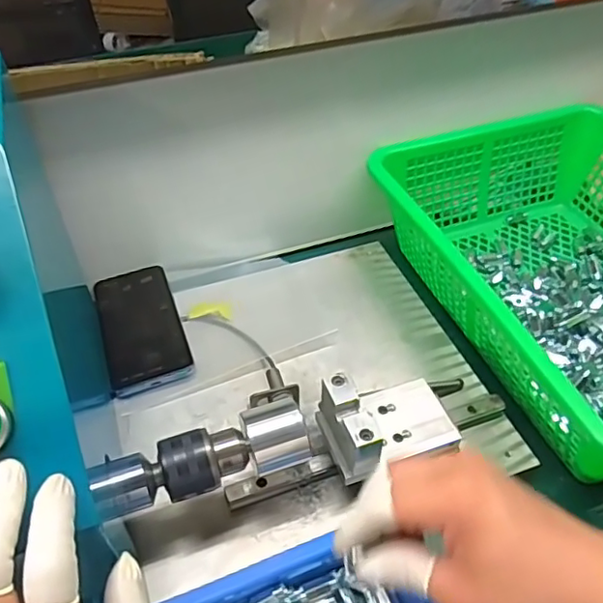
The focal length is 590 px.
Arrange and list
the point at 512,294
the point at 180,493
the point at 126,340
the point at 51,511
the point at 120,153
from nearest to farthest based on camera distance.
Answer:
the point at 51,511 < the point at 180,493 < the point at 126,340 < the point at 512,294 < the point at 120,153

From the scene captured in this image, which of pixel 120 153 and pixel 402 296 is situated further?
pixel 120 153

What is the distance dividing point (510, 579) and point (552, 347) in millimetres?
272

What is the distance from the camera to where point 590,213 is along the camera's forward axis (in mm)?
704

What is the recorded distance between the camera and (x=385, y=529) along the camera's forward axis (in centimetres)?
31.9

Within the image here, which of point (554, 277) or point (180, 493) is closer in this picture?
point (180, 493)

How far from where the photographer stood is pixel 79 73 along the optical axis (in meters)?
0.720

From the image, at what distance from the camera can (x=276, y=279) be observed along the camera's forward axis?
0.616 m

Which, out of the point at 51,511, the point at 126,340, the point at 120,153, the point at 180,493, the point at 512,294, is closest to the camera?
the point at 51,511

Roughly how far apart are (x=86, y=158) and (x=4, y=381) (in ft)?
1.395

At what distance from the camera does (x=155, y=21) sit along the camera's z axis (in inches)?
74.22

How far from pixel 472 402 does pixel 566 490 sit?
0.103 metres

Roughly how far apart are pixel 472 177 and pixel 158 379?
0.418 m

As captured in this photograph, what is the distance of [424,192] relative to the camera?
667mm

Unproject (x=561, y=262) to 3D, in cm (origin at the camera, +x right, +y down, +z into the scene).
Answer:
(29.0, -4.4, 65.9)

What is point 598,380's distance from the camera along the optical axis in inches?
19.24

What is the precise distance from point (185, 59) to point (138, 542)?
1.854 ft

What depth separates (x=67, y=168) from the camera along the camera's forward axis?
0.645 m

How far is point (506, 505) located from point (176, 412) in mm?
290

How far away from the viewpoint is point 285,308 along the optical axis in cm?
57.7

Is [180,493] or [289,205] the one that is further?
[289,205]

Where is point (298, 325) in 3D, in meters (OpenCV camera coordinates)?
(-0.003, 0.022, 0.559)

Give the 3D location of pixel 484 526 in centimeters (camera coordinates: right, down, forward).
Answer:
(9.2, 11.3, 29.7)
